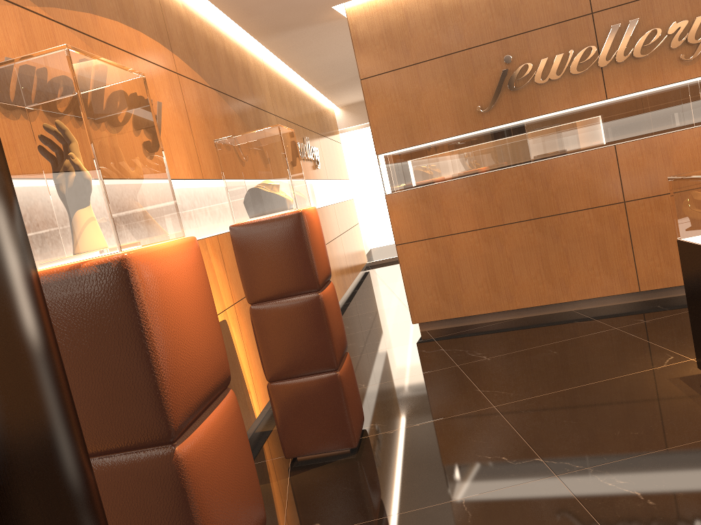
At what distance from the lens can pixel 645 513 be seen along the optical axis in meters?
2.47

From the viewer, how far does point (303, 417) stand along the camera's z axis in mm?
3643

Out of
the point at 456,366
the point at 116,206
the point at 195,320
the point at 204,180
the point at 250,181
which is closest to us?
the point at 116,206

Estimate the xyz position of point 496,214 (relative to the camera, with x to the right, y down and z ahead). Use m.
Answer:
(1.39, -0.46, 5.77)

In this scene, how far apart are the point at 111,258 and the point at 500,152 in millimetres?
4776

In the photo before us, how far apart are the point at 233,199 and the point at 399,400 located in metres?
1.91

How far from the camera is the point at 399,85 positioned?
19.2 ft

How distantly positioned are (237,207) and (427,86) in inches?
116

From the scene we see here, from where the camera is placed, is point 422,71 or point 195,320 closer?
point 195,320

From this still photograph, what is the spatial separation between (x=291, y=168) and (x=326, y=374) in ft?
4.06

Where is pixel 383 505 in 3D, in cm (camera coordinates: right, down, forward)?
(16, 120, 298)

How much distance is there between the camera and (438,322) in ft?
20.3

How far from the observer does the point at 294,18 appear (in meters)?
5.89

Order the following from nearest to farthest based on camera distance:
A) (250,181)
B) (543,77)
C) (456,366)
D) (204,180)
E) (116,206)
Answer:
(116,206) → (250,181) → (204,180) → (456,366) → (543,77)

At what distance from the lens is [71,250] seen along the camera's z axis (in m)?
1.48

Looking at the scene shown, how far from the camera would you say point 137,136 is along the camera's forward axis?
66.1 inches

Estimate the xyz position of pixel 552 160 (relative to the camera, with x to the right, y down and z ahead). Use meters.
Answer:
(1.85, -0.93, 5.54)

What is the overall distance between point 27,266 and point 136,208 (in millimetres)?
1294

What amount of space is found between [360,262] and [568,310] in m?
6.12

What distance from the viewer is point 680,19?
5060 mm

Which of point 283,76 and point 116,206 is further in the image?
point 283,76

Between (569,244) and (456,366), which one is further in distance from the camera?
(569,244)

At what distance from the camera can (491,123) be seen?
18.5 ft
